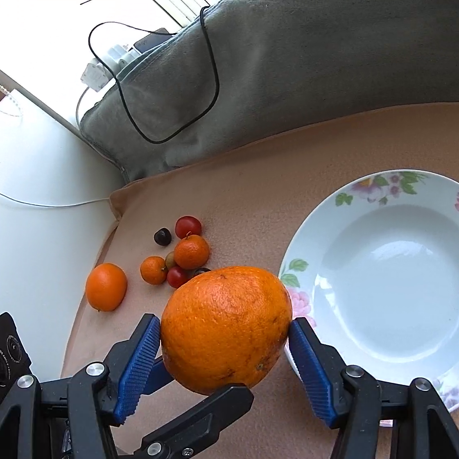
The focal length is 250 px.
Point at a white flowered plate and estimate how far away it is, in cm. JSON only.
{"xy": [401, 270], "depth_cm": 15.3}
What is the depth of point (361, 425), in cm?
4.9
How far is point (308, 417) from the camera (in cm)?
14.5
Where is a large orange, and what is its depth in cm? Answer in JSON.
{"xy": [225, 322], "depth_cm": 10.2}
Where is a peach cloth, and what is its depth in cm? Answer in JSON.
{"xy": [251, 196], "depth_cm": 29.4}
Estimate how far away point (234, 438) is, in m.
0.17
